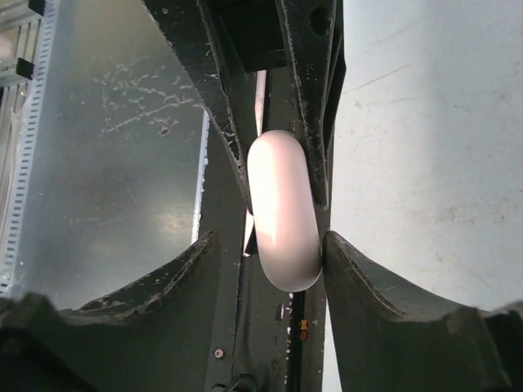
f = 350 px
**Estimate the real-world distance between pixel (395, 145) and pixel (513, 85).**
0.107 meters

**Estimate the real-world distance between pixel (381, 369) and pixel (317, 258).**
0.070 meters

**Estimate the real-world distance between pixel (225, 120) and pixel (466, 115).**
0.257 meters

**How far is pixel (513, 85) from where the picture was taken?**
Roughly 0.292 meters from the viewpoint.

**Compare the depth of pixel (381, 369) and pixel (466, 115); which is closer to the camera?**
Pixel (381, 369) is in front.

**What's the depth to pixel (366, 284)?**
Roughly 0.087 meters from the viewpoint.

**From this vantage point, how far off is pixel (317, 258)?**
Maybe 0.137 meters.

